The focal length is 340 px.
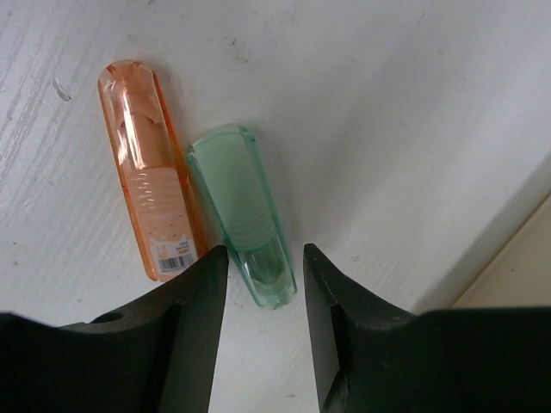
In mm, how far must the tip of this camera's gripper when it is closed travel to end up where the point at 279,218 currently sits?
16

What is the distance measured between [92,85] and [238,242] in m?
0.079

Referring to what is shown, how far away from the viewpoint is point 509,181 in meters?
0.168

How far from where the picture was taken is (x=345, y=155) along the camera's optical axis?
147 mm

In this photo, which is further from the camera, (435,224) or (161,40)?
(435,224)

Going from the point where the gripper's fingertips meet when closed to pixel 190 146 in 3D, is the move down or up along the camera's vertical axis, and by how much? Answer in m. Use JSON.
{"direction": "up", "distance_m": 0.043}

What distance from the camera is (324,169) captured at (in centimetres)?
14.7

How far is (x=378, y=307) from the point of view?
8.0cm

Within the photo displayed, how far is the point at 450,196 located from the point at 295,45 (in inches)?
4.02

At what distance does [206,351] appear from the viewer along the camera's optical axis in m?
0.102

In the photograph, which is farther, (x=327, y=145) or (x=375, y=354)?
(x=327, y=145)

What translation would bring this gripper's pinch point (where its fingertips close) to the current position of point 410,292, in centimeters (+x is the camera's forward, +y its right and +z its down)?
(3.2, 7.6, 2.6)

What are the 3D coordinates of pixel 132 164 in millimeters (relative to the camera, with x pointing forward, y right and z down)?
(121, -52, -16)

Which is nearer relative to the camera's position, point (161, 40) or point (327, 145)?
point (161, 40)

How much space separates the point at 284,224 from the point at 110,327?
0.314ft

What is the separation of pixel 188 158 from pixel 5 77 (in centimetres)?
6.6

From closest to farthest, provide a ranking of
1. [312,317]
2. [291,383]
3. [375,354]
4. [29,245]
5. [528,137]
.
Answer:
[375,354] < [312,317] < [29,245] < [528,137] < [291,383]

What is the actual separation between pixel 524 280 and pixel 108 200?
0.192 meters

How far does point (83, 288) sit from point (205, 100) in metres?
0.096

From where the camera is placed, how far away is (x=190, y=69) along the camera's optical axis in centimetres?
12.4

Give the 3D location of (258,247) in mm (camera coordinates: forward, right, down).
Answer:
(141, -8, 16)

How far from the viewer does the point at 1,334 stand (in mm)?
33

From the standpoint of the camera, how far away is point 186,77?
0.125 metres

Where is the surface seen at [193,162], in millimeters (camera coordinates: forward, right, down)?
(128, -31, -18)

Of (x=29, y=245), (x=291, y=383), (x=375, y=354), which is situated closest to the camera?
(x=375, y=354)

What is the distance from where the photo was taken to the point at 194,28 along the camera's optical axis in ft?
0.393

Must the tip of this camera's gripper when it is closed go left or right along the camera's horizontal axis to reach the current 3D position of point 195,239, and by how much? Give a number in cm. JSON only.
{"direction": "left", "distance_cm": 2.7}
